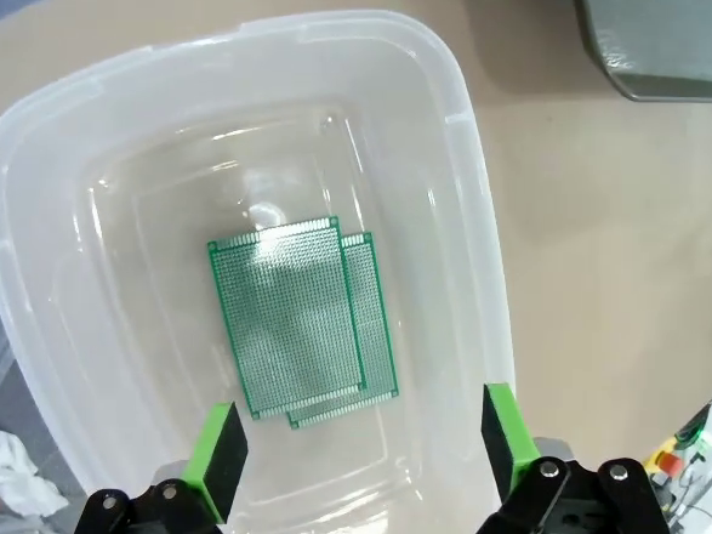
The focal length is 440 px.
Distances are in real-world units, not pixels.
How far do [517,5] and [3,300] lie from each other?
374 mm

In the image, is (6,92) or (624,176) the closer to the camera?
(6,92)

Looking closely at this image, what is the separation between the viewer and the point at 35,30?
19.4 centimetres

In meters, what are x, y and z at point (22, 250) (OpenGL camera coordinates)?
(-0.145, 0.008, -0.153)

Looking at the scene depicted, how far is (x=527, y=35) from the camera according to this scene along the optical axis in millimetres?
291

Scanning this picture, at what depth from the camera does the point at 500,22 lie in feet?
0.925

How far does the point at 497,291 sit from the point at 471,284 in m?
0.015

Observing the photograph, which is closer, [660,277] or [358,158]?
[358,158]

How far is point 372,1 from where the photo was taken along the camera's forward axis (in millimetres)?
253

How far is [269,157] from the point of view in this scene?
25.4cm

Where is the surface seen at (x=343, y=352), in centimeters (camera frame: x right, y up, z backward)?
(-0.8, -5.7, -29.1)

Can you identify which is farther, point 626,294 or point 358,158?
point 626,294

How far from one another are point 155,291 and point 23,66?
6.78 inches

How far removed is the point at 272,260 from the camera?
266mm

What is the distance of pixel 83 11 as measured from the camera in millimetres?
202

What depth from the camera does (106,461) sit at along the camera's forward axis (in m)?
0.184

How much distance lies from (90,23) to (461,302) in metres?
0.275

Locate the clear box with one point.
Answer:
(471,223)
